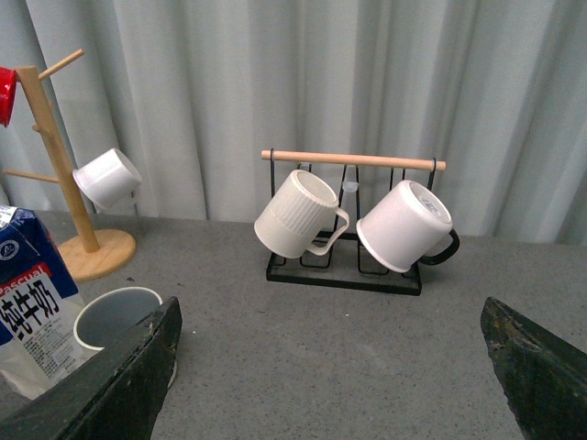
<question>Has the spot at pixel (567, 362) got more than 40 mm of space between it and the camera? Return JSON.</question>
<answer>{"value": true}</answer>
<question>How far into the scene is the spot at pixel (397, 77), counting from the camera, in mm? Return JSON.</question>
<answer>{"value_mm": 570}</answer>
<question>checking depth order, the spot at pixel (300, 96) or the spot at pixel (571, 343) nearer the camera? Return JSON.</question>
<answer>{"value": "spot at pixel (571, 343)"}</answer>
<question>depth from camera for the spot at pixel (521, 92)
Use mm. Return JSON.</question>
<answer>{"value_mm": 529}</answer>
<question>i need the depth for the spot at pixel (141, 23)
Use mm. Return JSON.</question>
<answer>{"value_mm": 509}</answer>
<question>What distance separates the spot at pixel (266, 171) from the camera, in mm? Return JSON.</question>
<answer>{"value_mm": 560}</answer>
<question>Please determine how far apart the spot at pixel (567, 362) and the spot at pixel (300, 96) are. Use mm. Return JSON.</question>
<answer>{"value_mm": 572}</answer>
